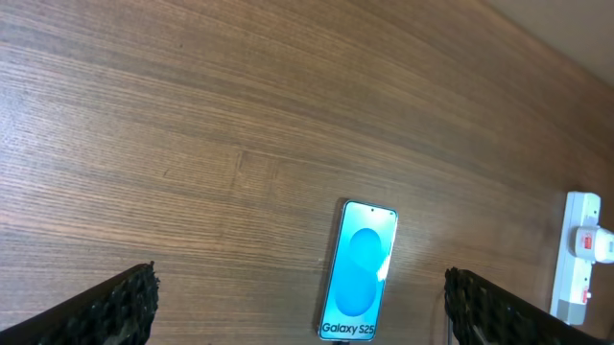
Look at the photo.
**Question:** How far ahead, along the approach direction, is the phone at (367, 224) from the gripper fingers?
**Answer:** The phone at (367, 224) is 8.3 inches ahead.

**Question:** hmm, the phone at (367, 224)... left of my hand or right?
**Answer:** It's right for the phone at (367, 224).

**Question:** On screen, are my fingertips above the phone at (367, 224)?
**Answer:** No.

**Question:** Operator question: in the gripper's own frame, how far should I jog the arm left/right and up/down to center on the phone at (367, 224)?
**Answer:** Go 2.6 inches right and 5.0 inches down.

